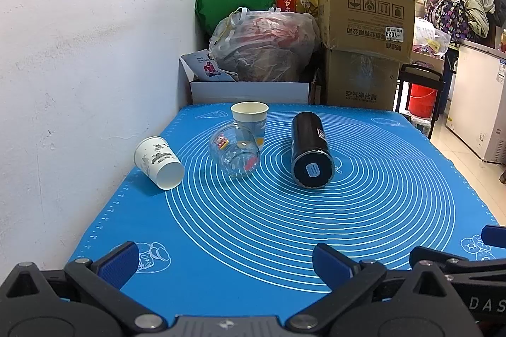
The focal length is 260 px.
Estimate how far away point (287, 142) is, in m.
0.533
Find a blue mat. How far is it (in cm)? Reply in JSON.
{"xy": [261, 234], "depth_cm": 32.8}
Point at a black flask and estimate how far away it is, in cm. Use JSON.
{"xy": [310, 151], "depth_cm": 36.5}
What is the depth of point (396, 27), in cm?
51.6
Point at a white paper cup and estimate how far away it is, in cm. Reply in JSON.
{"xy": [158, 161], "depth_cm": 39.4}
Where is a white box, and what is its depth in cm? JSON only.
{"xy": [247, 92], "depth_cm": 74.7}
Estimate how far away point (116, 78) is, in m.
0.431
